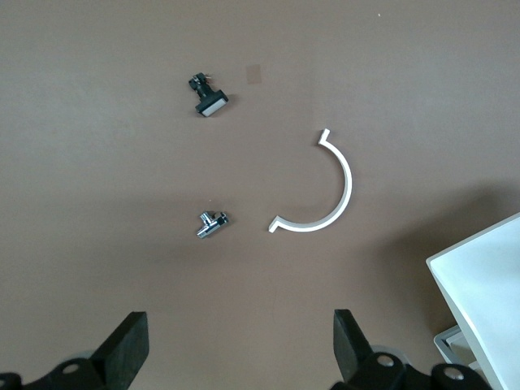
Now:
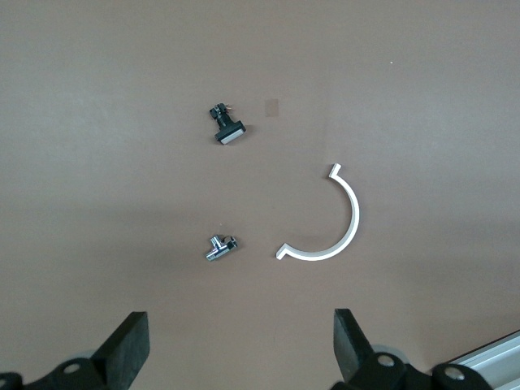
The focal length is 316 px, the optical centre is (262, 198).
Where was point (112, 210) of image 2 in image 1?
[99, 193]
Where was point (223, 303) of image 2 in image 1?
[218, 280]
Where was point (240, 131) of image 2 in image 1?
[222, 101]
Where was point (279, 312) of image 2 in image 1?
[275, 286]
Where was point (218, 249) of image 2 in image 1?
[209, 226]
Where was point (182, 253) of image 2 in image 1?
[173, 231]
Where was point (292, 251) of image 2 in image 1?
[284, 223]
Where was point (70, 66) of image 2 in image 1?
[39, 44]
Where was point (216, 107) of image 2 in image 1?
[195, 77]
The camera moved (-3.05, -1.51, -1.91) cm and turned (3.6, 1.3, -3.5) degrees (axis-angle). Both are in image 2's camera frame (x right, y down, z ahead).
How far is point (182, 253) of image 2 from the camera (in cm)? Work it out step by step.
Match in image 1: (173, 231)
Lens distortion: small
With the camera's turn undone = (173, 231) rotated by (-3.6, -1.3, 3.5) degrees = (162, 246)
Disparity in x = 162 - 182 = -20 px
Pixels from centre = 162 - 262 = -100 px
Depth = (focal length × move right - pixels from centre × move ahead) / disparity = (316 × (-3.05) - (-100) × (-1.91)) / (-20) = (-963.8 - 191) / (-20) = -1154.8 / (-20) = 57.7 cm
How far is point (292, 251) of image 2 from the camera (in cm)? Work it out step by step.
Match in image 1: (284, 223)
Lens distortion: small
With the camera's turn undone = (284, 223) rotated by (-3.6, -1.3, 3.5) degrees = (275, 244)
Disparity in x = 275 - 292 = -17 px
Pixels from centre = 275 - 262 = 13 px
Depth = (focal length × move right - pixels from centre × move ahead) / disparity = (316 × (-3.05) - 13 × (-1.91)) / (-17) = (-963.8 - (-24.83)) / (-17) = -938.97 / (-17) = 55.2 cm
